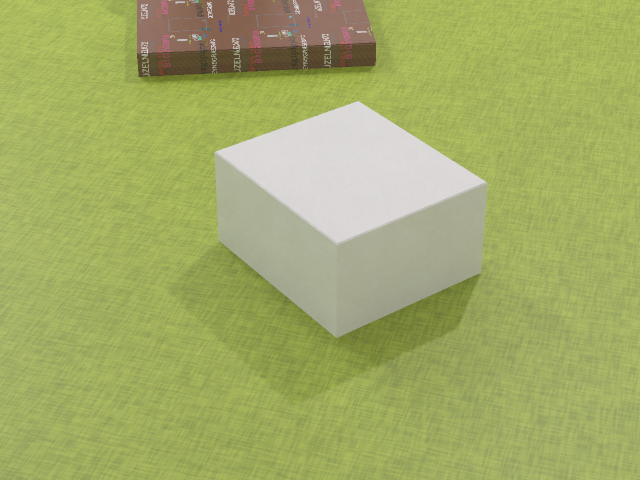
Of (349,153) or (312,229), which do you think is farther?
(349,153)

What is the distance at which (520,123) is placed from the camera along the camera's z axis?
3.416 ft

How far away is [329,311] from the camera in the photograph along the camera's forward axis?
0.824m

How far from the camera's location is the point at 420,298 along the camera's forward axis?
0.858 metres

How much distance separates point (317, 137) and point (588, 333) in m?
0.206

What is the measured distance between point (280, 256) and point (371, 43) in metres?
0.311

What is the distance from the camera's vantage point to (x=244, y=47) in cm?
110.0

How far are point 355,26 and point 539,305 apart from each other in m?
0.362

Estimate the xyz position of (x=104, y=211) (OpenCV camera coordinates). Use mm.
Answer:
(-143, -19, 942)

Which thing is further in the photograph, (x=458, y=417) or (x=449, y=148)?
(x=449, y=148)

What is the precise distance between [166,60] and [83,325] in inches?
12.61

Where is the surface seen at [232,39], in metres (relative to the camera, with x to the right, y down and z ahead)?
(-0.068, -0.157, 1.112)

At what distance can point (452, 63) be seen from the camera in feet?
3.679

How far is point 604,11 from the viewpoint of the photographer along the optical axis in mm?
1202

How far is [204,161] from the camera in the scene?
0.996m

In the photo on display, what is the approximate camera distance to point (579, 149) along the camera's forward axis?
3.313 feet

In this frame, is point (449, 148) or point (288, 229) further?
point (449, 148)
